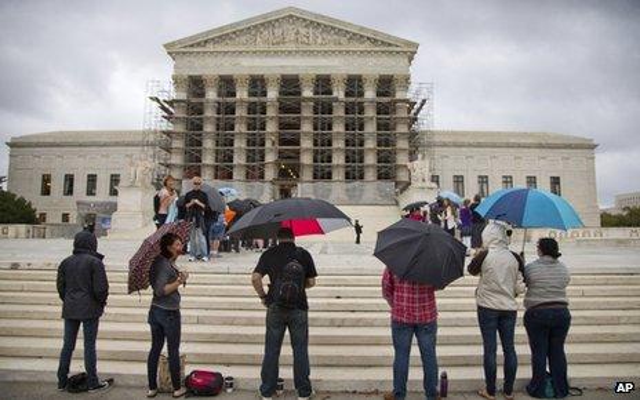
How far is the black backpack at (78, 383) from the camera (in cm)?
558.0
